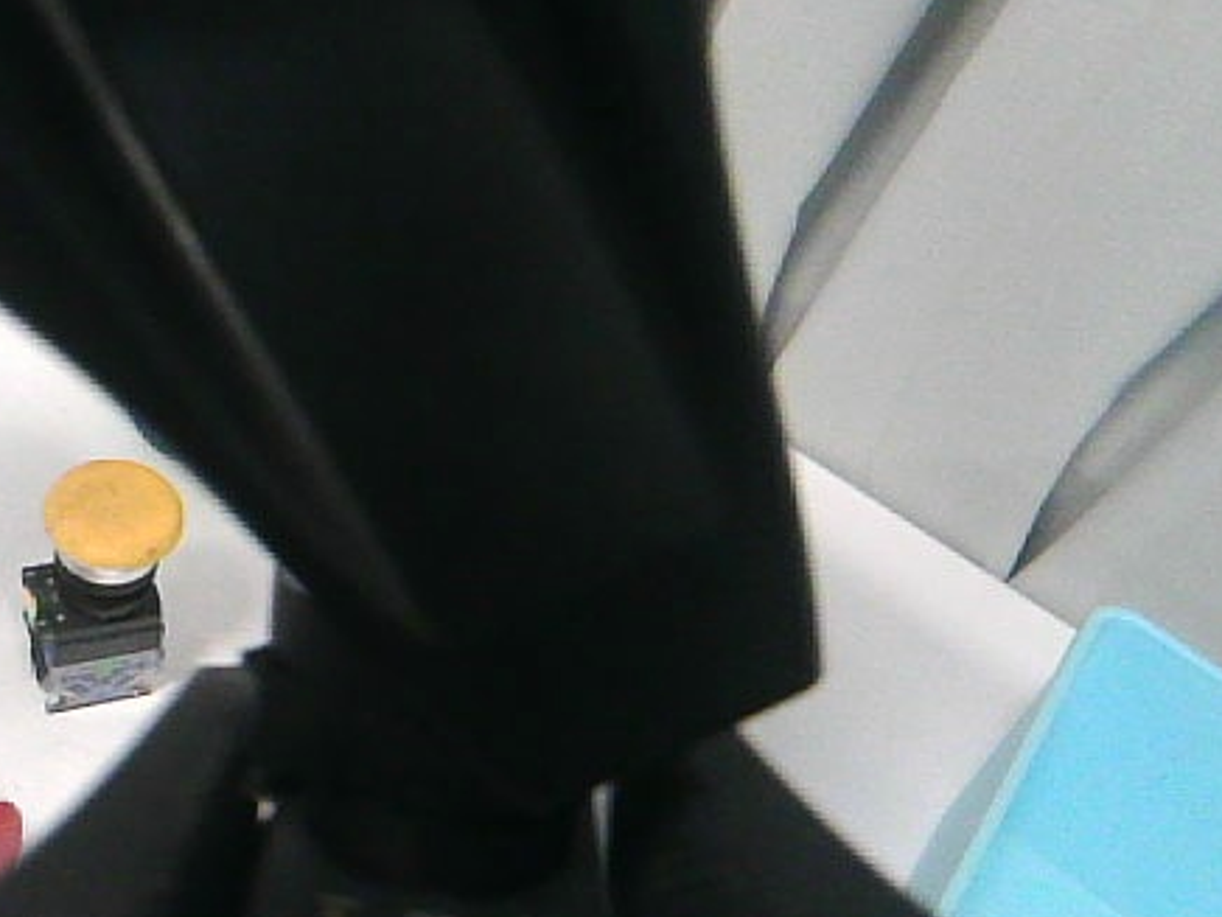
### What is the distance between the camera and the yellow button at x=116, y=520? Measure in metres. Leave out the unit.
0.381

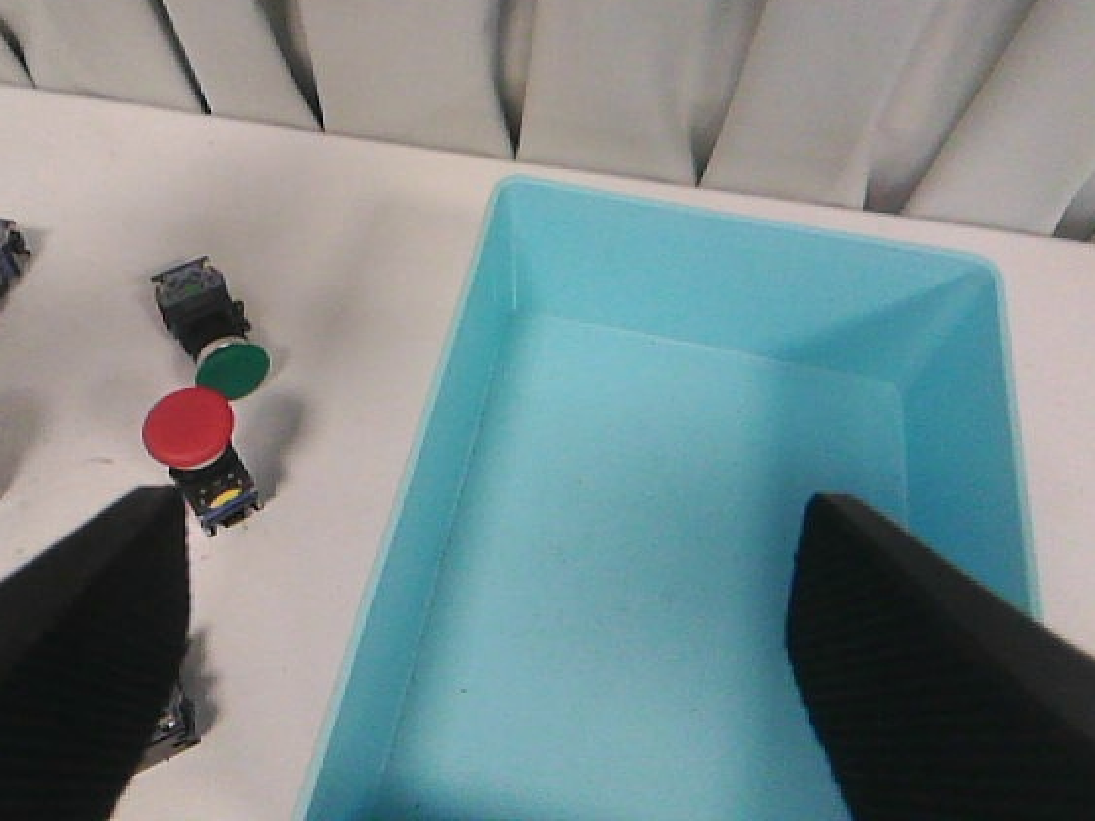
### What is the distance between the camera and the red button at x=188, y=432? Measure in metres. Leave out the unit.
0.419

